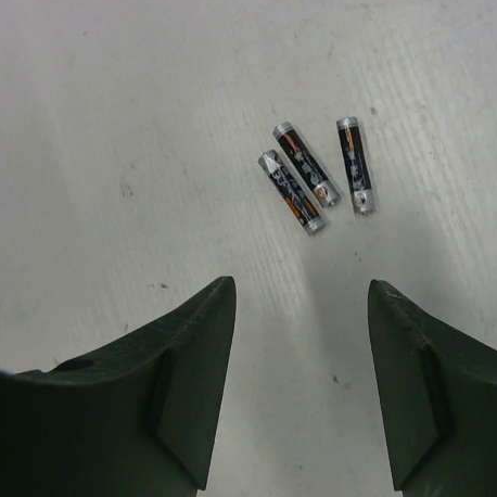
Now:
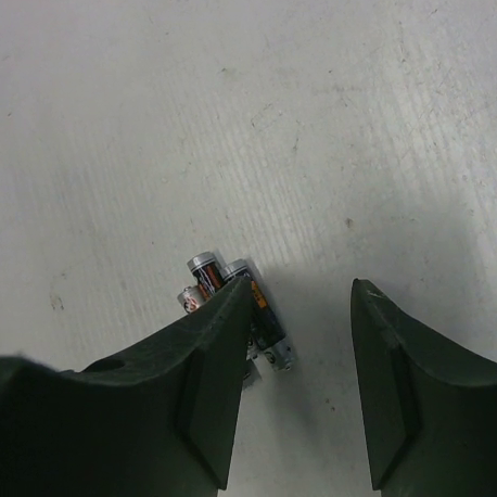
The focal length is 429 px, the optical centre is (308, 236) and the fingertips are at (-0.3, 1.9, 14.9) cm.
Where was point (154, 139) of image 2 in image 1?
[212, 50]
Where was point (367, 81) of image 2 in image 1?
out of view
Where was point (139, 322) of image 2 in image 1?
[198, 201]
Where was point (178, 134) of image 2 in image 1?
[232, 44]
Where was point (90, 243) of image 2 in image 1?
[156, 139]
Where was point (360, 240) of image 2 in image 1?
[382, 124]
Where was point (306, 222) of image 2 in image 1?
[338, 112]
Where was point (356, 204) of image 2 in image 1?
[378, 95]
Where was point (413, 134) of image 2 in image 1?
[424, 39]
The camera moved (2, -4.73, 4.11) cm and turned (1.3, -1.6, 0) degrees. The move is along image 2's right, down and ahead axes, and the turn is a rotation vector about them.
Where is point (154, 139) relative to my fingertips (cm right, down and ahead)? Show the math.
Match in image 1: (212, 50)
Lens distortion: small
Corrected for the turn = (212, 50) rotated by (-1.3, 1.6, 0) degrees = (225, 62)
Parallax in y = 62 - 139 = -77 px
Pixels from centre = 62 - 236 = -174 px
Depth = (focal length × move down - pixels from centre × move ahead) / parallax = (429 × (-4.73) - (-174) × 4.11) / (-77) = (-2029.17 - (-715.14)) / (-77) = -1314.03 / (-77) = 17.1 cm
Right of the camera = (x - centre x) × depth / focal length = (154 - 308) × 17.1 / 429 = -6.1 cm
Down from the camera = (y - centre y) × depth / focal length = (139 - 236) × 17.1 / 429 = -3.9 cm
Offset = (right, down, depth) - fingertips = (-6.1, -3.9, 17.1) - (-0.3, 1.9, 14.9) = (-5.8, -5.8, 2.2) cm
Between the fingers? no
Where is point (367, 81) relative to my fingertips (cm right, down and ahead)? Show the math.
Match in image 1: out of view, so can't triangulate
Depth ≈ 14.8 cm
Right of the camera = (x - centre x) × depth / focal length = (367 - 308) × 14.8 / 429 = 2.0 cm
Down from the camera = (y - centre y) × depth / focal length = (81 - 236) × 14.8 / 429 = -5.3 cm
Offset = (right, down, depth) - fingertips = (2.0, -5.3, 14.8) - (-0.3, 1.9, 14.9) = (2.3, -7.2, -0.1) cm
Between the fingers? no
